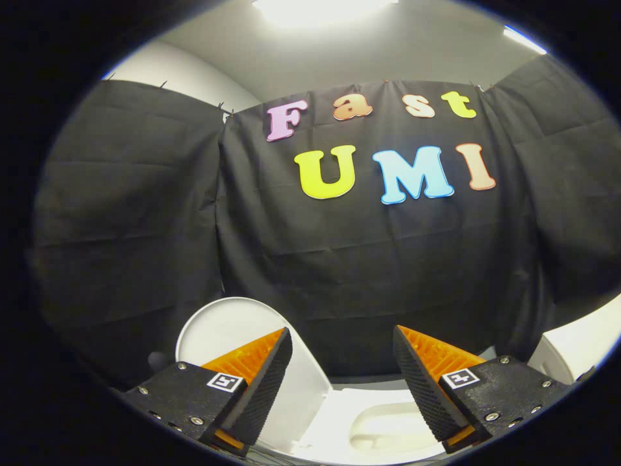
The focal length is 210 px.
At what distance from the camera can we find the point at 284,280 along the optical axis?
3.598 feet

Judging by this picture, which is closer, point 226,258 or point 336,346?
point 336,346

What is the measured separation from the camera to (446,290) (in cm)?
82.9

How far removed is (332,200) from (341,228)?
0.175 meters

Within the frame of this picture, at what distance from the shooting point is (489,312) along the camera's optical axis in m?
0.746

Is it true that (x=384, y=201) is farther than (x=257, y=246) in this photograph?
No

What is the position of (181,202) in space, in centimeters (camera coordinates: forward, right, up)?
(99.3, -71.1, 19.1)

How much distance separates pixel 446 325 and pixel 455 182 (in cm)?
84.5

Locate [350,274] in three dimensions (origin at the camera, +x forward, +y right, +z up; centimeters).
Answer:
(98.7, 18.8, -23.0)

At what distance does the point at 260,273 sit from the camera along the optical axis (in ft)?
3.743

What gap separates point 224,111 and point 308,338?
198.3 cm

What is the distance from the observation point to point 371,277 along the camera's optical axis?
951 mm

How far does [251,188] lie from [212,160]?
0.403m

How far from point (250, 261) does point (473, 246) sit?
46.47 inches

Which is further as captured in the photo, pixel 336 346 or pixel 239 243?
pixel 239 243

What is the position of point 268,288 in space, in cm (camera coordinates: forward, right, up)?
(112.3, -24.2, -34.9)

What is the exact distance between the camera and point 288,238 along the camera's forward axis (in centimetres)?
110.1

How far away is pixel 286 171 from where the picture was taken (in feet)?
3.794

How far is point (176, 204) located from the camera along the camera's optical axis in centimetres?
96.2

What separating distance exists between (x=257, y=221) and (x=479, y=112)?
5.248 ft

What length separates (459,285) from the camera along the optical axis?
2.655ft
